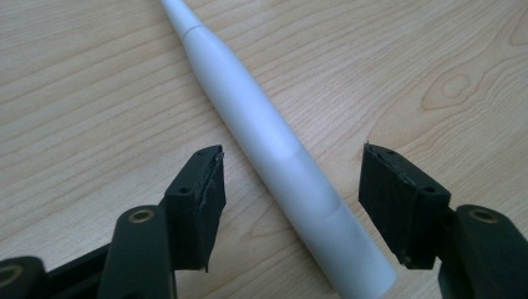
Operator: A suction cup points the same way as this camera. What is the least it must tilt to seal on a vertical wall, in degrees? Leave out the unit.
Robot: 69
